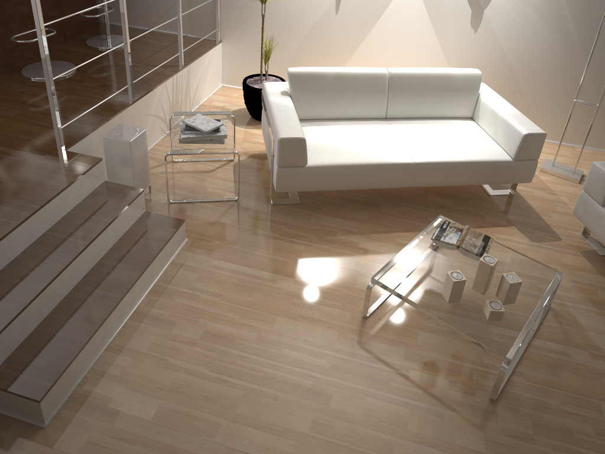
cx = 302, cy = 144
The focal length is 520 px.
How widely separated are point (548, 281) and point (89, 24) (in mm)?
4481

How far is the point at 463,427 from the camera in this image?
214 centimetres

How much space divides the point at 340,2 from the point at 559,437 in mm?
3472

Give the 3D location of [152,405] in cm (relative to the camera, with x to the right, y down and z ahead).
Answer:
(-62, 108, 213)

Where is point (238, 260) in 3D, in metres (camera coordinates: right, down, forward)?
(-0.36, 0.66, 2.93)

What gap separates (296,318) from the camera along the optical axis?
259 centimetres

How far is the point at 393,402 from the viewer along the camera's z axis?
2.22m

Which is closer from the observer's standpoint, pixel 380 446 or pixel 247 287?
pixel 380 446

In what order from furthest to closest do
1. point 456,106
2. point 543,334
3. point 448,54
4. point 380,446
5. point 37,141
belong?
point 448,54 > point 456,106 > point 37,141 > point 543,334 > point 380,446

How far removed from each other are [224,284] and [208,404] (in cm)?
70

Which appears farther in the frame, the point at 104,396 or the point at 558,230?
the point at 558,230

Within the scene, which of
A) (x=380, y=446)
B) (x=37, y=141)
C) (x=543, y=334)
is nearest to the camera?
(x=380, y=446)

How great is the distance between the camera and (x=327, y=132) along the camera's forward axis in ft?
11.6

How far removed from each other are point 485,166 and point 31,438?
2.83 meters

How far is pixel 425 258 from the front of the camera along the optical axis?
2.68 meters

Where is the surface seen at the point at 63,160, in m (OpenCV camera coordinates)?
(-1.34, 0.09, 2.89)

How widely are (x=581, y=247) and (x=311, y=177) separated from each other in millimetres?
1760

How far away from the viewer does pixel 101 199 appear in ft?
9.35

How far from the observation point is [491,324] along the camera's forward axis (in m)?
2.31

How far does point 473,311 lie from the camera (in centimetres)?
238

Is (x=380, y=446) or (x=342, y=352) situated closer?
(x=380, y=446)

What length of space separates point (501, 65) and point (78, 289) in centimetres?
361

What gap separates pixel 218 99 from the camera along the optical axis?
4.87m
